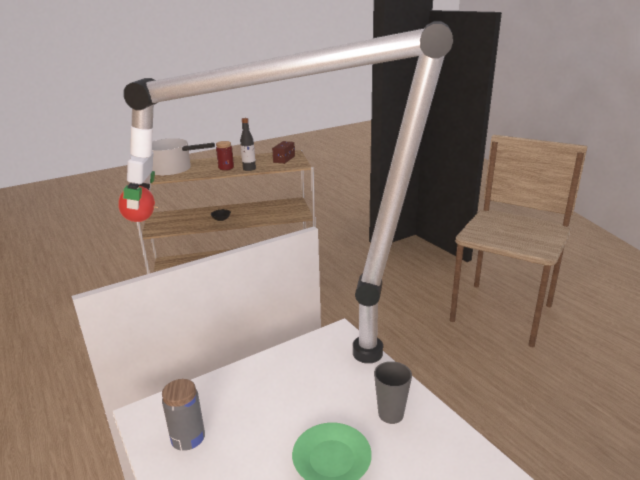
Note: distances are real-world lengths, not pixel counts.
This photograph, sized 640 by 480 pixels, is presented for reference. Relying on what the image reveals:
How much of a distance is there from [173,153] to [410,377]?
1633mm

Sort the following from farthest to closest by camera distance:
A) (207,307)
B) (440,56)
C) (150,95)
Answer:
(207,307), (150,95), (440,56)

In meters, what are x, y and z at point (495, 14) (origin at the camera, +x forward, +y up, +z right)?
(2.456, 1.090, 0.849)

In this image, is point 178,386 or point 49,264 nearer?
point 178,386

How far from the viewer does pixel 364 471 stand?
92.5cm

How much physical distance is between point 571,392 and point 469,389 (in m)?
0.410

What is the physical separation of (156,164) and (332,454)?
65.63 inches

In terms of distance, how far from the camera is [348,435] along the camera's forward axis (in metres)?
1.008

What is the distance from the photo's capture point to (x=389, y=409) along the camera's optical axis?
1.023 metres

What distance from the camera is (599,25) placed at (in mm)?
3259

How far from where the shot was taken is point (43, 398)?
6.994ft

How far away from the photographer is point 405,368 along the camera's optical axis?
104.0 cm

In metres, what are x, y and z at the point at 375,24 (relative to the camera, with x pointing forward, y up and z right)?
(2.739, 1.162, 0.299)

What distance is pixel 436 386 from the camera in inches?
84.00

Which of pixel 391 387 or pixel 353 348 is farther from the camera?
pixel 353 348

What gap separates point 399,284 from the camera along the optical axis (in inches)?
112.82

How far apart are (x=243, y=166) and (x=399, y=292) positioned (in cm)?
111.2
